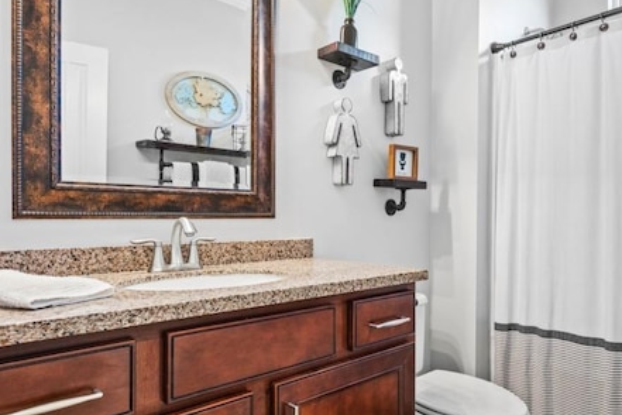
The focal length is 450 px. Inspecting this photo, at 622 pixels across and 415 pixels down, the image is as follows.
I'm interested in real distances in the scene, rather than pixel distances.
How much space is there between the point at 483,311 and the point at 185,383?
5.36 ft

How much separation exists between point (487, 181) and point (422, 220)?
0.36 metres

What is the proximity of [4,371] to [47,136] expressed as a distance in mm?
721

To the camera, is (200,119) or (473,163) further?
(473,163)

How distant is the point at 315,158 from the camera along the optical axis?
178 centimetres

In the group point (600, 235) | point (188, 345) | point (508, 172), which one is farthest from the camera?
point (508, 172)

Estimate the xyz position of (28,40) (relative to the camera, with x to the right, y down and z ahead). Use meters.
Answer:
(-0.70, -0.42, 1.23)

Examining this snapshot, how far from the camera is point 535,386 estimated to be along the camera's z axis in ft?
6.28

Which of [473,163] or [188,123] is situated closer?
[188,123]

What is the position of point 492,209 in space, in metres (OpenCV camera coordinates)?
(0.87, 0.01, 2.09)

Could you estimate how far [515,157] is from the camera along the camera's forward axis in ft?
6.60

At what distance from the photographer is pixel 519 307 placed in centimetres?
196

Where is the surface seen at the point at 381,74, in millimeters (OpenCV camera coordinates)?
(320, -594, 2014)

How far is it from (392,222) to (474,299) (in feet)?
1.75

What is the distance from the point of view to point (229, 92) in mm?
1576

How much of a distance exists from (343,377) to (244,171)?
78 centimetres

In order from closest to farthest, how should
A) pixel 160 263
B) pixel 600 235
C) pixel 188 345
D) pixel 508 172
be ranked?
pixel 188 345
pixel 160 263
pixel 600 235
pixel 508 172

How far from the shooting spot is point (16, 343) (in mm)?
716

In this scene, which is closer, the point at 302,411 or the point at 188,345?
the point at 188,345

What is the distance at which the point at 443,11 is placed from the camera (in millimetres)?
2177

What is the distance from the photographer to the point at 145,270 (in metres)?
1.36

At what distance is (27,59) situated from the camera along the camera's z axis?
1227 mm

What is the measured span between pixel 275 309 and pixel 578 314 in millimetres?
1433
